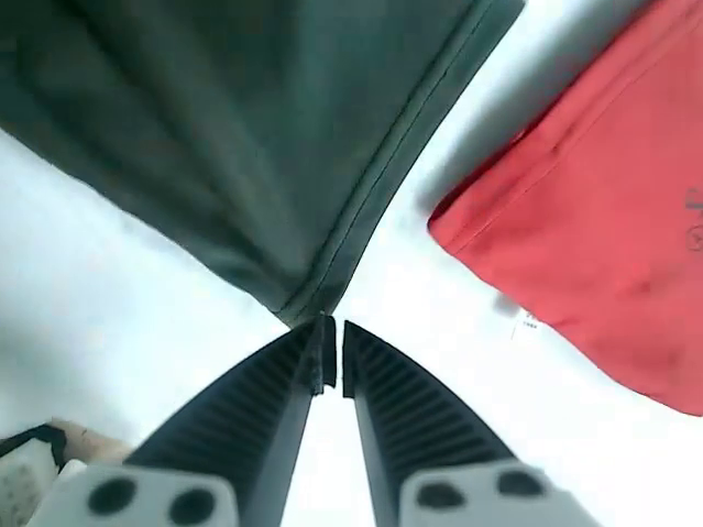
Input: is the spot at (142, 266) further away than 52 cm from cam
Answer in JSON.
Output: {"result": false}
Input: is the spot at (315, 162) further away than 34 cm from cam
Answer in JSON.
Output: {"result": false}
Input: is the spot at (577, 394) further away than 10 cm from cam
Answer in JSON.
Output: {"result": true}
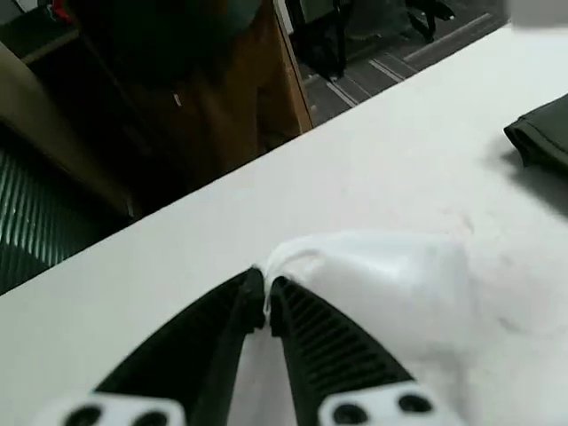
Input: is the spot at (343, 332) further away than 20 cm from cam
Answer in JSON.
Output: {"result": false}
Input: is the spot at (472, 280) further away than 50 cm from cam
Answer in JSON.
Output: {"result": false}
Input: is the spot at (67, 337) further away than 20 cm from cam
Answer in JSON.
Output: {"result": true}
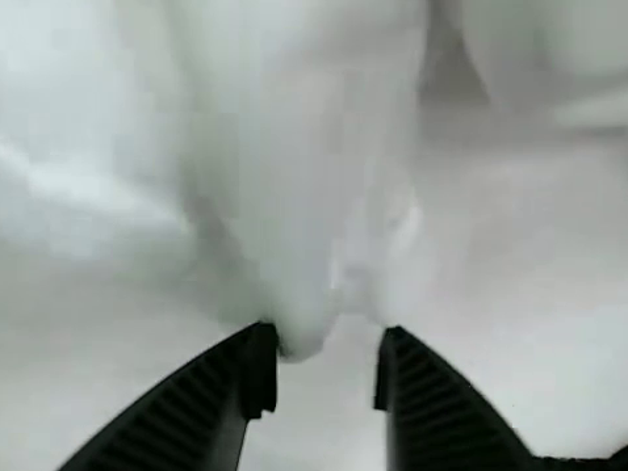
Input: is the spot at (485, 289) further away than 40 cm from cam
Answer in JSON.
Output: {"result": false}
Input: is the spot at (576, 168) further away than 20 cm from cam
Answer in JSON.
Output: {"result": false}
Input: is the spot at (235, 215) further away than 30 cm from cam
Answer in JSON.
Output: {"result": false}
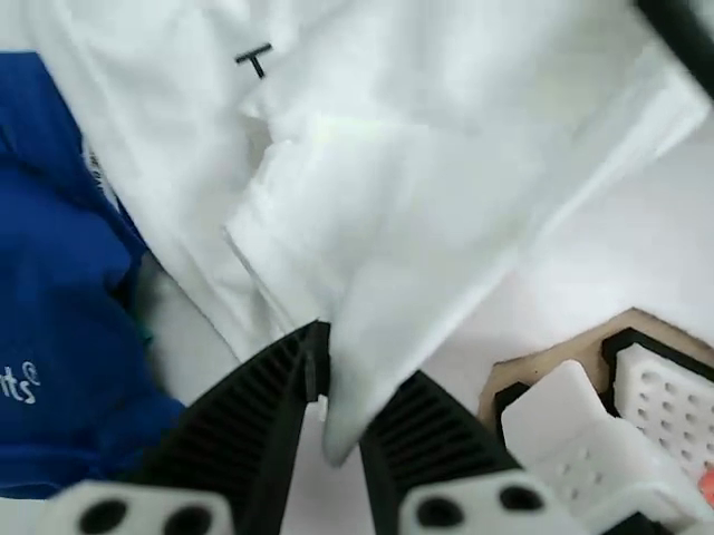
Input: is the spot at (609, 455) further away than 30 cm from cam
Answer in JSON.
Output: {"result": false}
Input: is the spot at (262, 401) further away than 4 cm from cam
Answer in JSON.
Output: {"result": true}
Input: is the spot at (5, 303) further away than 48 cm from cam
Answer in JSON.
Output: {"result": false}
